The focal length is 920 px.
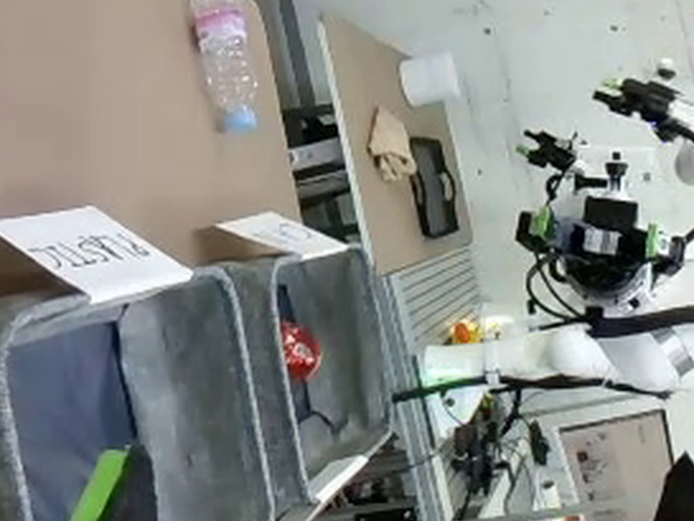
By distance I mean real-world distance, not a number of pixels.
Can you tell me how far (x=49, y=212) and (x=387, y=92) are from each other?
1.731 metres

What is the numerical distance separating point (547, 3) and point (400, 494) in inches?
69.56

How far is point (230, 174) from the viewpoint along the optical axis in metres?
0.979

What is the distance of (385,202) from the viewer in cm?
210.9

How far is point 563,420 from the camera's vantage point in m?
2.595

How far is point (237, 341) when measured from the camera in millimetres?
713

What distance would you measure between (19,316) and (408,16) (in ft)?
9.274

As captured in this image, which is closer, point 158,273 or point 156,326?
point 158,273

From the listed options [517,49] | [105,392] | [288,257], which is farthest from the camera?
[517,49]

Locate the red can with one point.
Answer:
(298, 349)

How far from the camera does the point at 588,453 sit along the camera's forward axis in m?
2.476

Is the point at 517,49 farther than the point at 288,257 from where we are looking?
Yes

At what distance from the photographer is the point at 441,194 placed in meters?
2.518

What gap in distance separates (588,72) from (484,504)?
152.3 cm

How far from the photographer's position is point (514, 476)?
2.301 meters

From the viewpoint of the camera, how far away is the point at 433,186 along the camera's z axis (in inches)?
97.11

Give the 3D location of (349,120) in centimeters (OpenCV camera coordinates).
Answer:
(0.6, -30.7, 201.0)

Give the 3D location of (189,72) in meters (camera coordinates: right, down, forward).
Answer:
(-0.163, -0.195, 0.934)
